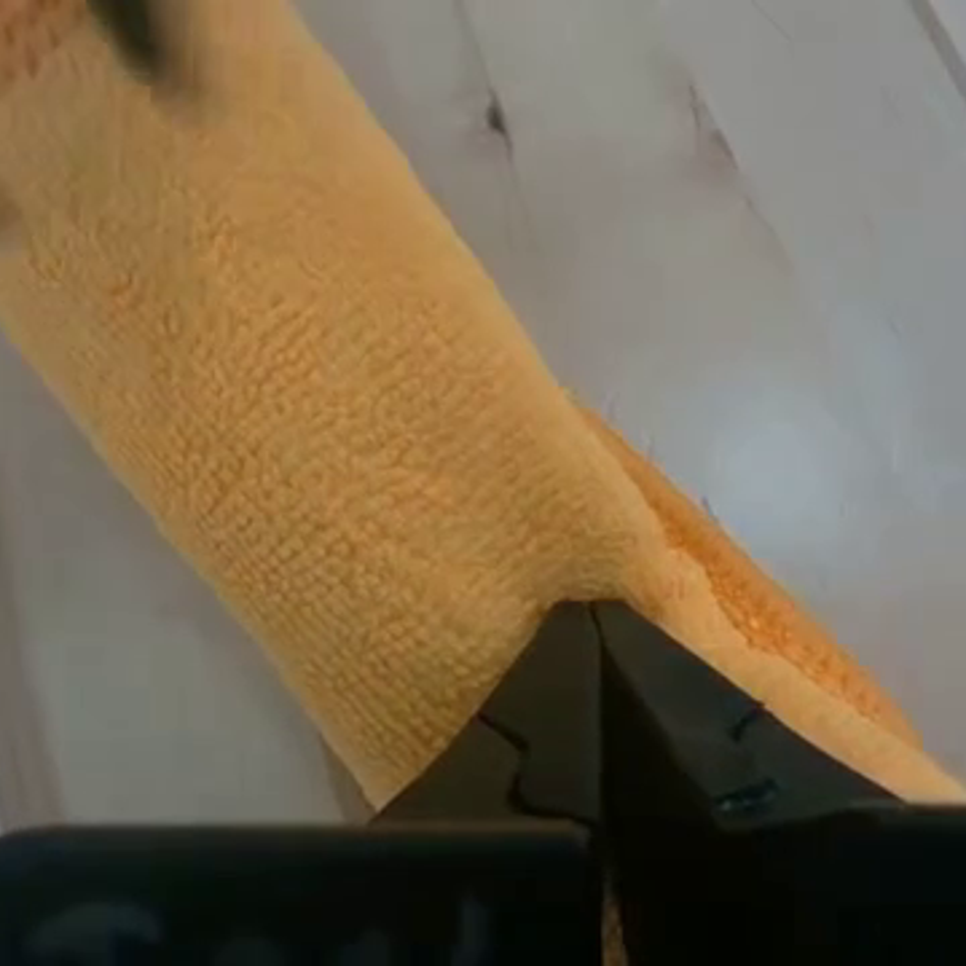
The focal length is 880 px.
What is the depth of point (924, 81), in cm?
13.7
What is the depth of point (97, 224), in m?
0.107
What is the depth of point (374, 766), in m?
0.100
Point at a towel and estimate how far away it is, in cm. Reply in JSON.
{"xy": [234, 285], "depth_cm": 10.5}
